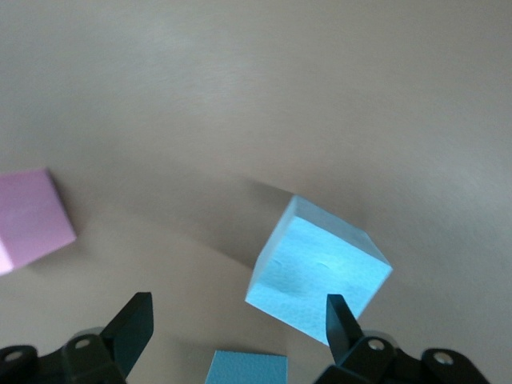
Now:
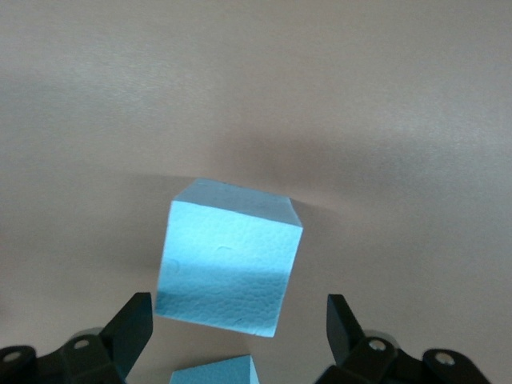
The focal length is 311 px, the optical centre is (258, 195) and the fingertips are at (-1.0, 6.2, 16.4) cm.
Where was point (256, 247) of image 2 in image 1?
[349, 272]
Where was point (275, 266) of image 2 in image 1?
[359, 292]
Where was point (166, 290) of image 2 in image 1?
[262, 285]
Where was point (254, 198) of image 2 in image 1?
[344, 226]
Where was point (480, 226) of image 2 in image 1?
out of view
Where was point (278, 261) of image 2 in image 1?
[363, 288]
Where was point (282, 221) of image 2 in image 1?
[375, 256]
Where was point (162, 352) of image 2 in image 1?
[212, 331]
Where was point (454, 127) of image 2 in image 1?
out of view
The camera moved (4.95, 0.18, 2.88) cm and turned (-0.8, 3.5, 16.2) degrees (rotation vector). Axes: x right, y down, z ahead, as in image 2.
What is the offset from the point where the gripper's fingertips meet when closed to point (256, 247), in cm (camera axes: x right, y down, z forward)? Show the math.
Match in image 1: (349, 272)
Lens distortion: small
Corrected for the turn = (349, 272) rotated by (0.8, -3.5, -16.2) degrees = (346, 241)
Parallax in x = 346 - 256 = 90 px
Pixels from centre = 346 - 258 = 88 px
Depth = (focal length * move right - pixels from centre * move ahead) / parallax = (311 * 4.95 - 88 * 2.88) / 90 = (1539.45 - 253.44) / 90 = 1286.01 / 90 = 14.3 cm
Right of the camera = (x - centre x) * depth / focal length = (256 - 258) * 14.3 / 311 = -0.1 cm
Down from the camera = (y - centre y) * depth / focal length = (247 - 195) * 14.3 / 311 = 2.4 cm
Offset = (right, down, depth) - fingertips = (-0.1, 2.4, 14.3) - (-1.0, 6.2, 16.4) = (0.9, -3.8, -2.1) cm
Between the fingers? no
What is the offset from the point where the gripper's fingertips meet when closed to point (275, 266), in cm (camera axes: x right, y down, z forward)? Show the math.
Match in image 1: (359, 292)
Lens distortion: small
Corrected for the turn = (359, 292) rotated by (0.8, -3.5, -16.2) degrees = (360, 257)
Parallax in x = 360 - 275 = 85 px
Pixels from centre = 360 - 258 = 102 px
Depth = (focal length * move right - pixels from centre * move ahead) / parallax = (311 * 4.95 - 102 * 2.88) / 85 = (1539.45 - 293.76) / 85 = 1245.69 / 85 = 14.7 cm
Right of the camera = (x - centre x) * depth / focal length = (275 - 258) * 14.7 / 311 = 0.8 cm
Down from the camera = (y - centre y) * depth / focal length = (266 - 195) * 14.7 / 311 = 3.4 cm
Offset = (right, down, depth) - fingertips = (0.8, 3.4, 14.7) - (-1.0, 6.2, 16.4) = (1.8, -2.8, -1.7) cm
Between the fingers? no
